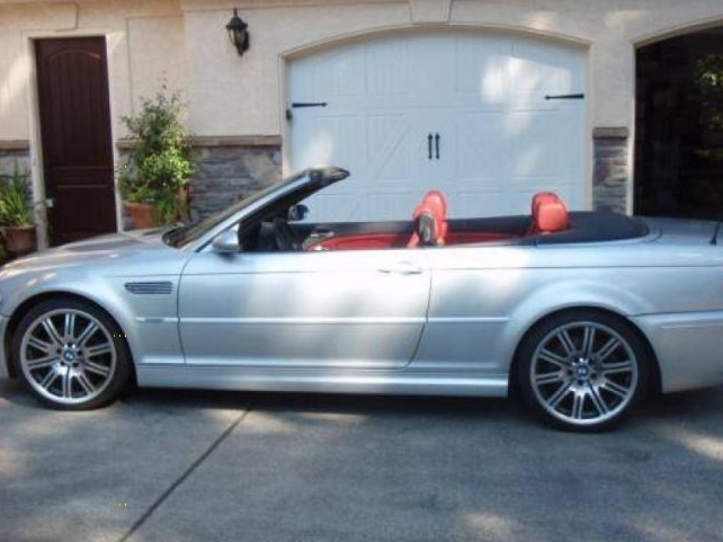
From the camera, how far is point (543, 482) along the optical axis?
4.44m

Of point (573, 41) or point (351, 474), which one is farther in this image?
point (573, 41)

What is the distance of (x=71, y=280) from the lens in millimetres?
5439

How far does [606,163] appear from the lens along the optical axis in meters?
9.71

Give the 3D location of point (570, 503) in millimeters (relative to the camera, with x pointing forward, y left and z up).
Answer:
(4206, -913, -1015)

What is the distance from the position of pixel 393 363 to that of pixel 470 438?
58 cm

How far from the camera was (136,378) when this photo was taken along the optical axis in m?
5.49

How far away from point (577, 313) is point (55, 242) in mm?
7670

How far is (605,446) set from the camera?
493 centimetres

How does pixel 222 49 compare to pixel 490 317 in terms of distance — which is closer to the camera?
pixel 490 317

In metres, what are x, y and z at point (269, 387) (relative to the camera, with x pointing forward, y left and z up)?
(5.36, 0.52, -0.65)

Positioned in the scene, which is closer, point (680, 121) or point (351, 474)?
point (351, 474)

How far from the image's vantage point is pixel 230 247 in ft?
17.6

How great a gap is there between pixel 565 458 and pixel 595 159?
5519mm

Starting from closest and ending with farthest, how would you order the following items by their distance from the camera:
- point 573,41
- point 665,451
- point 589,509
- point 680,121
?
point 589,509 → point 665,451 → point 573,41 → point 680,121

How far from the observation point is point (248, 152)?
1015 cm

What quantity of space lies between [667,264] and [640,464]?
1.07m

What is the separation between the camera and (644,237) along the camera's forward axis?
17.2ft

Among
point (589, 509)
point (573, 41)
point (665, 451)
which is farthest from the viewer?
point (573, 41)

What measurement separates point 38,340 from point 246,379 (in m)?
1.26

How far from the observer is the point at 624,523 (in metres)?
4.01

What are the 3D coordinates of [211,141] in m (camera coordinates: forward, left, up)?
(10.18, 1.60, 1.38)

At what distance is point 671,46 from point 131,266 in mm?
13769
